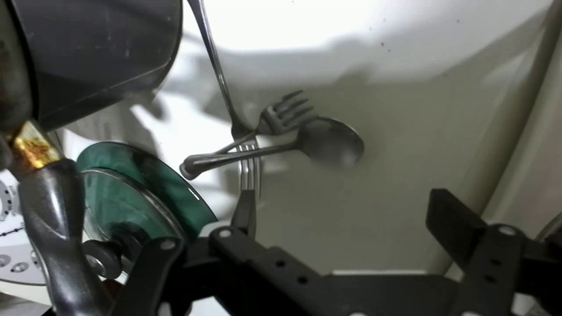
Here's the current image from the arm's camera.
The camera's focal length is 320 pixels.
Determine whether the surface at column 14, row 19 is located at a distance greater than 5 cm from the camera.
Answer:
yes
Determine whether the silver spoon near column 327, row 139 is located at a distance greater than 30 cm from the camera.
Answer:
no
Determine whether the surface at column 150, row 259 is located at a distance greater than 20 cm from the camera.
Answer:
no
